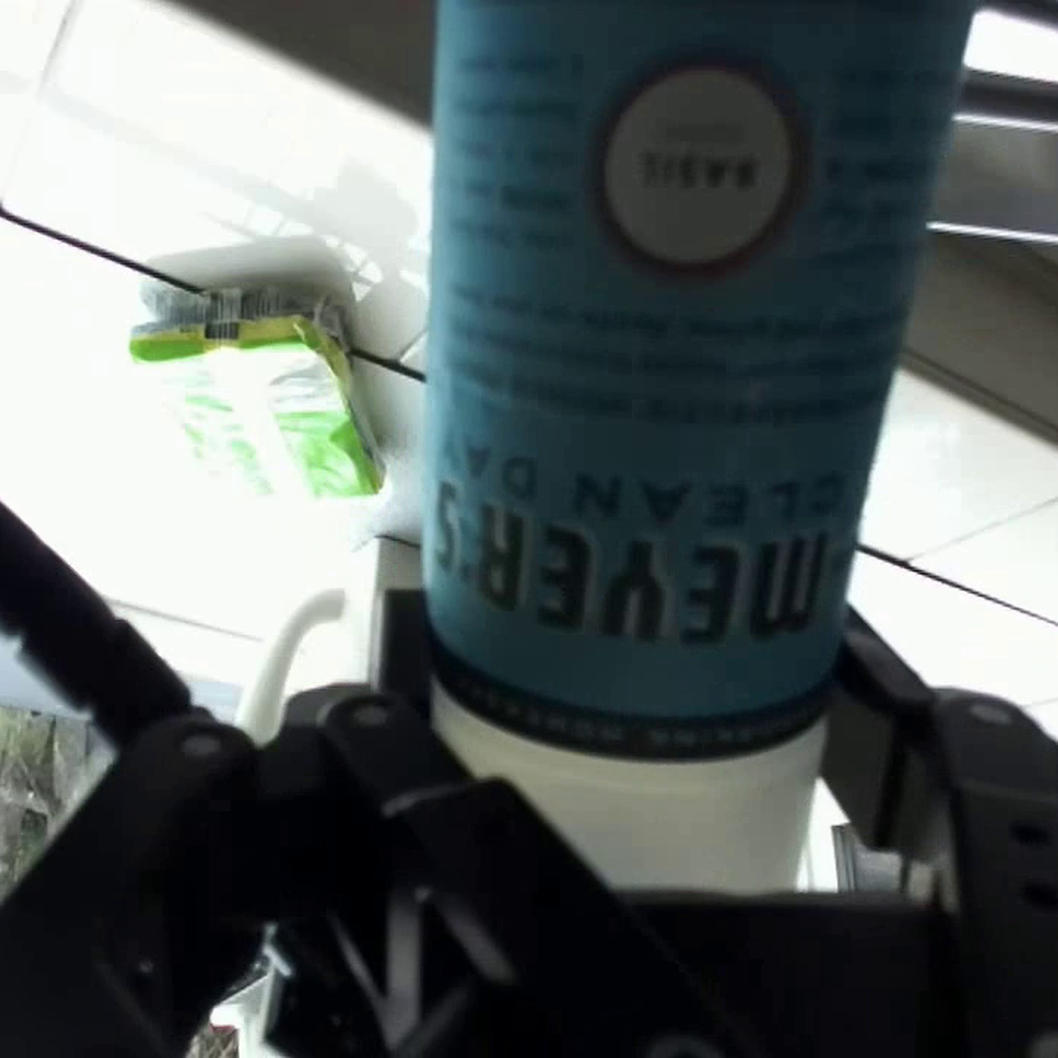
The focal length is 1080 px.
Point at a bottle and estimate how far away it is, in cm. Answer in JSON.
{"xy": [694, 141], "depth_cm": 10.5}
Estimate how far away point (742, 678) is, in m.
0.130
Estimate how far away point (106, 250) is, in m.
0.385
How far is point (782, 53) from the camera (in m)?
0.101
